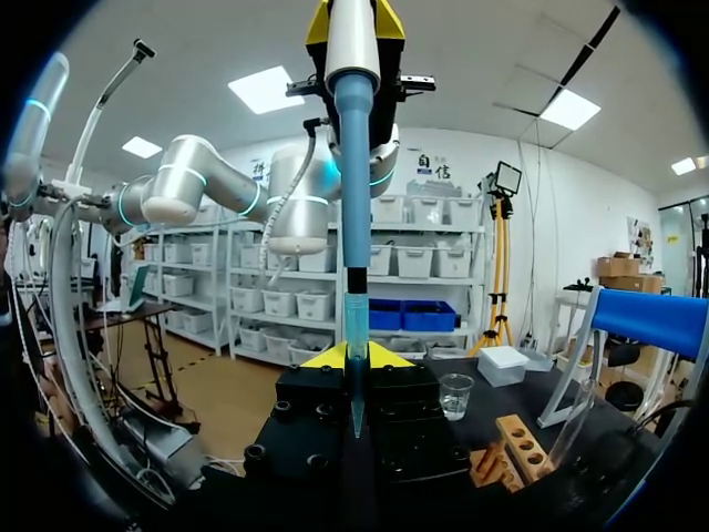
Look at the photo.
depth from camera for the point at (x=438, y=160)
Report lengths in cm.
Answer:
230.3
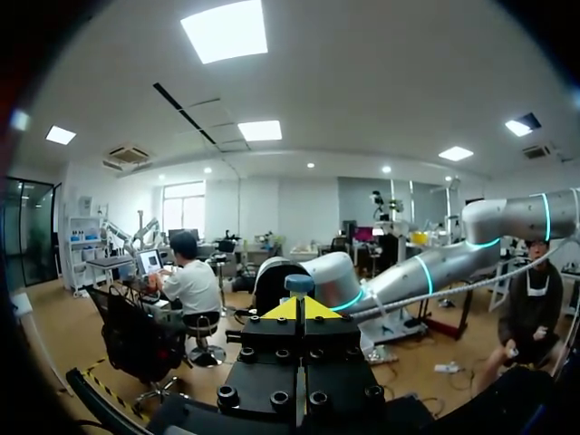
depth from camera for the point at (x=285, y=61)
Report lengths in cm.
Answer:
120.3
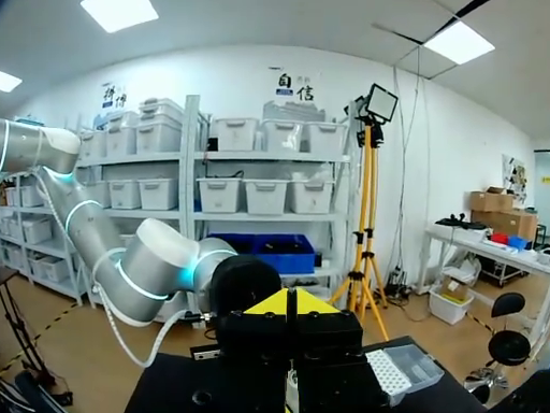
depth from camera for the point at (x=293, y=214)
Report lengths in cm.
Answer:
152.5
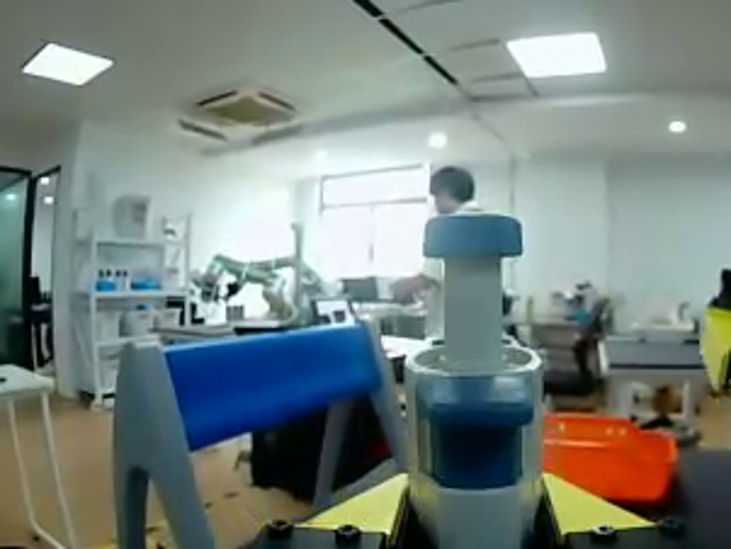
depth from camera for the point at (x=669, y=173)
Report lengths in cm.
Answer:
468.3
